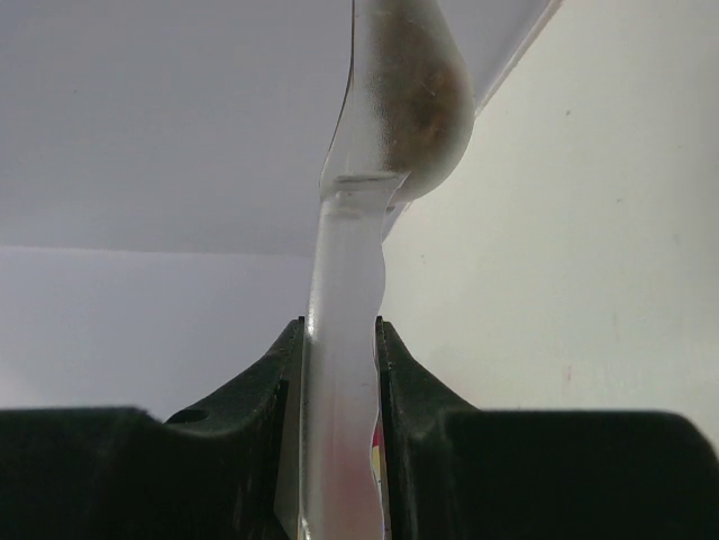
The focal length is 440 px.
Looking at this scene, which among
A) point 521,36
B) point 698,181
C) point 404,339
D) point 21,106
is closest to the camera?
point 698,181

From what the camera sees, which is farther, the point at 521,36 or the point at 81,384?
the point at 81,384

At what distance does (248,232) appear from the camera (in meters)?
0.961

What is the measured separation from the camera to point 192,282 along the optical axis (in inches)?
41.26

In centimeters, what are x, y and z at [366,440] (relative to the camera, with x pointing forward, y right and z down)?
(11.3, 0.1, 4.3)

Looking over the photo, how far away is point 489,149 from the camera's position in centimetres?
51.7

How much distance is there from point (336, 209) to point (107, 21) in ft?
1.397

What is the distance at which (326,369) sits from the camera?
4.77 inches

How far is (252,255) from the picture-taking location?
109.4cm

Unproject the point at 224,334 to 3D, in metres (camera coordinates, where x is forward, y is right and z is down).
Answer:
(1.034, -0.325, 0.146)

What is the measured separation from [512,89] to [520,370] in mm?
293

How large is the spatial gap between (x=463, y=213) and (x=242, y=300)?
2.157ft

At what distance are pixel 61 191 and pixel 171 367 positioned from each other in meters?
0.440

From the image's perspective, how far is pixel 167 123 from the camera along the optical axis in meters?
0.577

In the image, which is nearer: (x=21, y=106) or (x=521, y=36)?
(x=521, y=36)

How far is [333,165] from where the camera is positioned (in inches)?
5.44

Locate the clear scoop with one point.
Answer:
(343, 248)

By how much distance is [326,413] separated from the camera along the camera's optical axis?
4.51 inches
